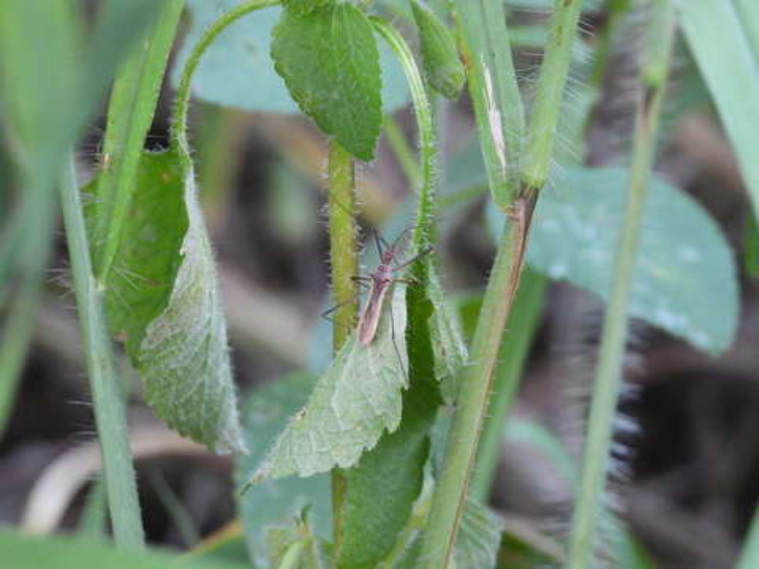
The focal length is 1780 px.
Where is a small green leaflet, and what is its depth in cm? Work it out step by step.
Location: (173, 304)
Edges: (147, 152), (198, 440)
Size in the image = sqrt((198 - 147)^2 + (440 - 152)^2) = 292 px
True size: about 3.8 cm
Distance from the camera = focal length * true size / size in the image = 1780 * 3.8 / 292 = 23.2 cm
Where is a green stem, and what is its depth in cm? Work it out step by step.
Location: (340, 280)
Edges: (337, 549), (340, 147)
Size in the image = sqrt((340 - 337)^2 + (549 - 147)^2) = 402 px
True size: about 5.1 cm
Distance from the camera = focal length * true size / size in the image = 1780 * 5.1 / 402 = 22.6 cm
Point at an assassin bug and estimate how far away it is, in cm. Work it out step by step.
Location: (380, 283)
Edges: (358, 339), (407, 228)
Size in the image = sqrt((407 - 358)^2 + (339 - 228)^2) = 121 px
True size: about 1.5 cm
Distance from the camera = focal length * true size / size in the image = 1780 * 1.5 / 121 = 22.1 cm
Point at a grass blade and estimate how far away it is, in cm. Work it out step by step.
Location: (101, 375)
Edges: (70, 163), (133, 546)
Size in the image = sqrt((133 - 70)^2 + (546 - 163)^2) = 388 px
True size: about 4.7 cm
Distance from the camera = focal length * true size / size in the image = 1780 * 4.7 / 388 = 21.6 cm
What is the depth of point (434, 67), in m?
0.212
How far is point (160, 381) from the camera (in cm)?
22.6
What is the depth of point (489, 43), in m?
0.215
